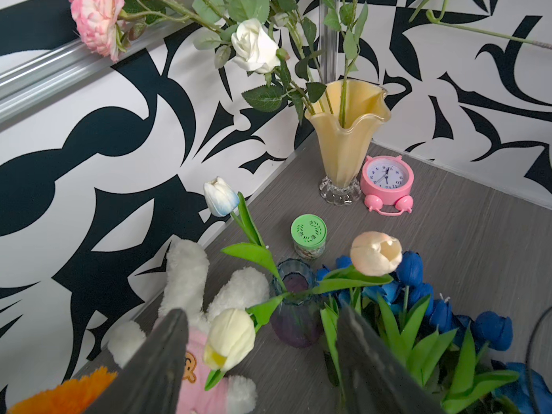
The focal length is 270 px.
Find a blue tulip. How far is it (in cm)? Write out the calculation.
Location: (491, 328)
Edge pixels: (488, 342), (498, 315)
Apparent size = √((498 - 488)² + (342 - 315)²) = 29 px
Physical size ≈ 3.5 cm
Distance = focal length · physical size / apparent size = 270 · 3.5 / 29 = 32.6 cm
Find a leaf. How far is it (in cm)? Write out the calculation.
Location: (264, 97)
Edge pixels: (244, 97), (281, 99)
Apparent size = √((281 - 244)² + (99 - 97)²) = 37 px
Physical size ≈ 5.0 cm
Distance = focal length · physical size / apparent size = 270 · 5.0 / 37 = 36.5 cm
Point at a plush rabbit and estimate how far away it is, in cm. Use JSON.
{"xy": [227, 401], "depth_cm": 35.7}
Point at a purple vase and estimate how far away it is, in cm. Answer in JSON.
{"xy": [295, 318], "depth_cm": 36.2}
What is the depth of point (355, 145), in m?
0.47
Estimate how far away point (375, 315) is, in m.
0.39
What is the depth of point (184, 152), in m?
0.48
